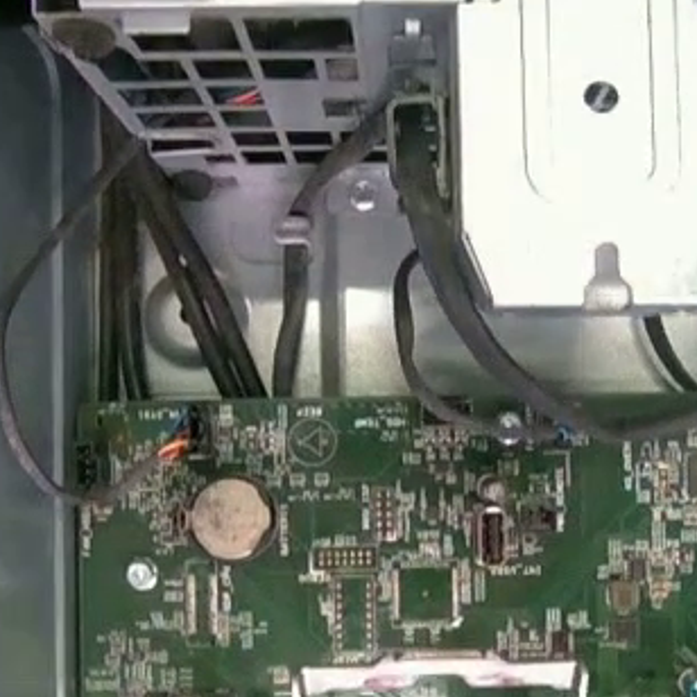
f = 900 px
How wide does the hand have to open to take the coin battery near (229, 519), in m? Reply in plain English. Side to side, the width of the coin battery near (229, 519) is about 0.020 metres.
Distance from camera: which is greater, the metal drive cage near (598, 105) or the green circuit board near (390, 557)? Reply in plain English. Of the metal drive cage near (598, 105) and the green circuit board near (390, 557), the one farther from the camera is the green circuit board.
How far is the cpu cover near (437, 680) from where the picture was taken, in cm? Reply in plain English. The range from the camera to the cpu cover near (437, 680) is 22.3 centimetres.
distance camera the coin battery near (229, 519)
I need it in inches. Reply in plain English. The coin battery near (229, 519) appears at a camera distance of 8.8 inches.
